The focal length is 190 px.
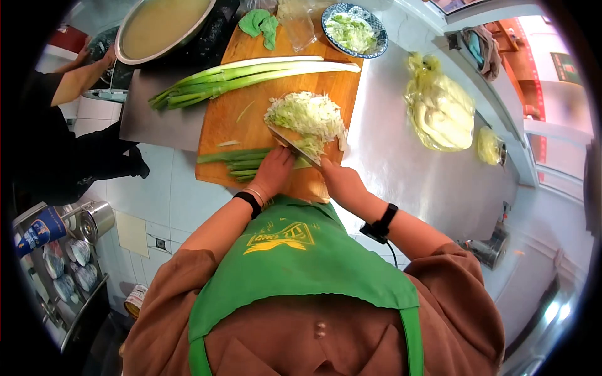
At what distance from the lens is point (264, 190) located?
45.8 centimetres

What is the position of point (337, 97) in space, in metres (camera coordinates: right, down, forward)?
(0.098, -0.280, 0.539)

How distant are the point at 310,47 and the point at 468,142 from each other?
78.0 cm

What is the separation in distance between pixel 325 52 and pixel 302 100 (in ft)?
0.630

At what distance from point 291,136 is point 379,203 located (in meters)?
0.313

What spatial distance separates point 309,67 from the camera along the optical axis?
0.474 metres

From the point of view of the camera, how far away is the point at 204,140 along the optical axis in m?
0.489

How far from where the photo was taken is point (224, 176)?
0.522 meters

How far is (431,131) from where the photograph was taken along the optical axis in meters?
0.602

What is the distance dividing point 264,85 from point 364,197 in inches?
16.06

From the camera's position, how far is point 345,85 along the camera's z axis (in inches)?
21.06

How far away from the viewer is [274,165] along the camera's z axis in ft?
1.558

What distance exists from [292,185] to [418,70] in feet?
2.208

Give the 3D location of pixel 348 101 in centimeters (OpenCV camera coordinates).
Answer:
(13.5, -27.2, 54.7)

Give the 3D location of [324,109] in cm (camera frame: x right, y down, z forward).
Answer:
(5.4, -22.8, 52.0)

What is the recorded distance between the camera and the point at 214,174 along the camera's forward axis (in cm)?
51.5

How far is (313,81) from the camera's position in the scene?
0.514 metres

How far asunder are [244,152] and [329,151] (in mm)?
250
